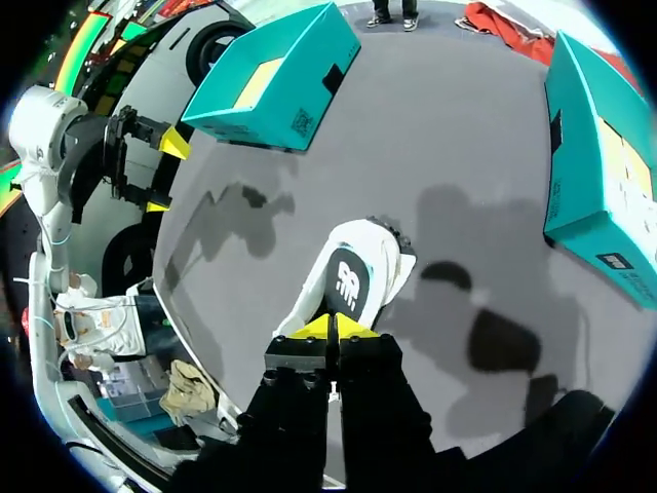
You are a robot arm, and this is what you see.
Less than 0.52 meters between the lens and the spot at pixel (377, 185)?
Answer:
yep
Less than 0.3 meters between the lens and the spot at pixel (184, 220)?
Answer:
nope
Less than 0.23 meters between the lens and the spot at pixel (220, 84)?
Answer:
nope
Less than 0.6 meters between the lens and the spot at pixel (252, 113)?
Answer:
yep
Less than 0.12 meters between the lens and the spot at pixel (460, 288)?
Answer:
nope
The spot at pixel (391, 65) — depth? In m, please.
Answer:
0.309 meters
